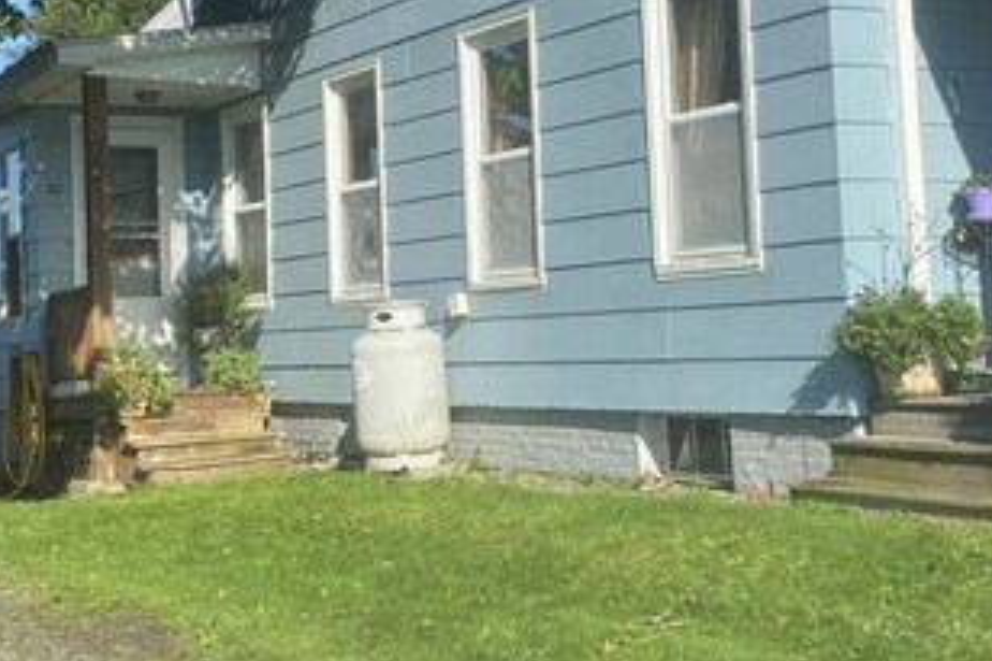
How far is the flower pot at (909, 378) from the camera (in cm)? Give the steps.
Edge pixels: (878, 388), (942, 375)
True span ≈ 31.5 cm
Span in the image = √((942 − 878)² + (388 − 375)²) = 65 px
Focal length ≈ 1730 px
Depth = focal length × true span ÷ span in the image = 1730 × 31.5 ÷ 65 = 838.4 cm
